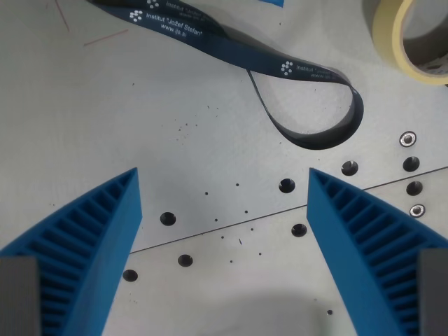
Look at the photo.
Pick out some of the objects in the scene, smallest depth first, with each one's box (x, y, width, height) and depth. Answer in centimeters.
1. beige masking tape roll: [372, 0, 76, 85]; 36.3 cm
2. dark blue lanyard: [90, 0, 273, 150]; 39.4 cm

